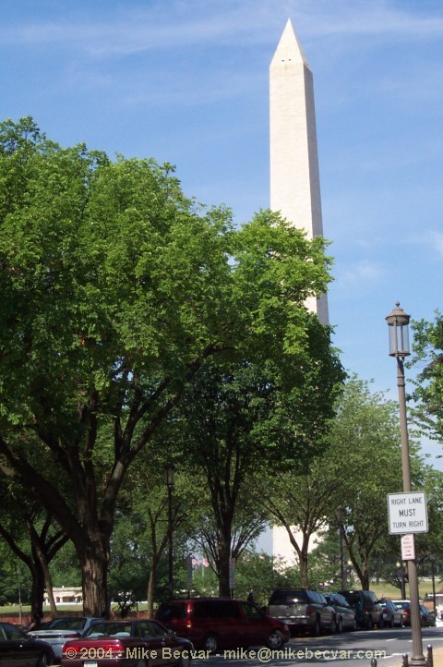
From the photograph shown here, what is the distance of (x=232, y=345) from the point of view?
31547 mm

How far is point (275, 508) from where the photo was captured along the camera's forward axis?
56688 millimetres

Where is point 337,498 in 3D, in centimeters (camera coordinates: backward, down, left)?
(-5750, 952, -669)

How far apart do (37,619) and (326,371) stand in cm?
1648

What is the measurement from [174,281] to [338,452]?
30.0 meters

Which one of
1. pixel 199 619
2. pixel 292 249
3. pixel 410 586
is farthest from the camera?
pixel 292 249

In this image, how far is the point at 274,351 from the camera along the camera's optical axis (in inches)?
1266

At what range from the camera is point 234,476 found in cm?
4256

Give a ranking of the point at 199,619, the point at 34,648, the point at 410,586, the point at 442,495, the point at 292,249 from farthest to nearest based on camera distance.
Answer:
the point at 442,495 > the point at 292,249 > the point at 199,619 > the point at 34,648 > the point at 410,586

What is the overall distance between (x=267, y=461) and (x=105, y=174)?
18.6 m

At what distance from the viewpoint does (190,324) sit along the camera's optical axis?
29.0 m

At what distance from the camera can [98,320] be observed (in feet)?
82.8

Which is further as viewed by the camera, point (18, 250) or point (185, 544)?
point (185, 544)

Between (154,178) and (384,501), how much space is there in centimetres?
3583

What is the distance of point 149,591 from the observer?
6069 centimetres

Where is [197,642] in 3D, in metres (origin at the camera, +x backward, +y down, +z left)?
(-27.94, 8.67, 0.69)

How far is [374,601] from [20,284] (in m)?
31.2

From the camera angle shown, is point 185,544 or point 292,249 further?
point 185,544

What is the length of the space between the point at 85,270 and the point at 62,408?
448 centimetres

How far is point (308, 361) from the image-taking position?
33.4 m

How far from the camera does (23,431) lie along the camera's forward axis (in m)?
32.7

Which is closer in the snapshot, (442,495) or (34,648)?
(34,648)

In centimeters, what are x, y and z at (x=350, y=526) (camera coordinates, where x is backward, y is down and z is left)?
(-6862, 1327, -888)
